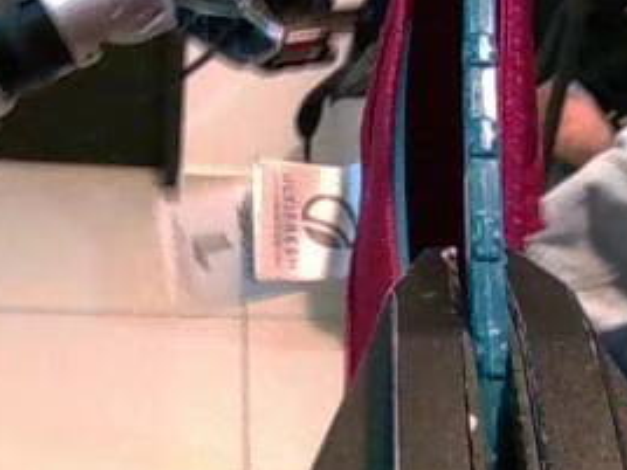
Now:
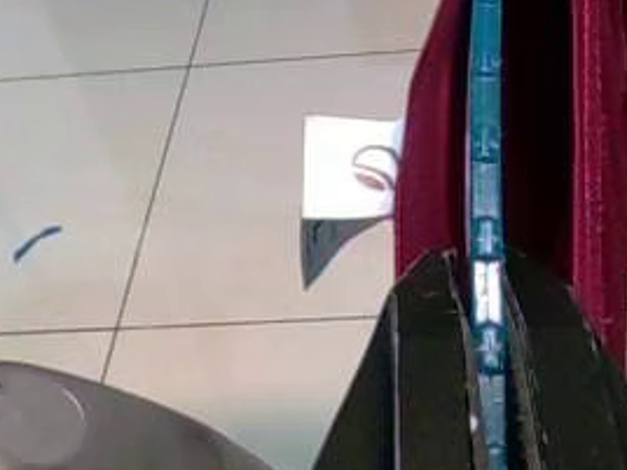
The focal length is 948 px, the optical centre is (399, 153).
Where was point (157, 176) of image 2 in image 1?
out of view
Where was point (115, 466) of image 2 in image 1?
out of view
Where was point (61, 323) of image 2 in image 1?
out of view
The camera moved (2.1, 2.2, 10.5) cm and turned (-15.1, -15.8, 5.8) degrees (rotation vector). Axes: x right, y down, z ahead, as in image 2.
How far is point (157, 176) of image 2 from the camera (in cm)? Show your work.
In image 1: out of view, so can't triangulate
Depth by eye ≈ 132.1 cm
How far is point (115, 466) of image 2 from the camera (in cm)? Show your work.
In image 1: out of view, so can't triangulate
Depth by eye ≈ 44.4 cm
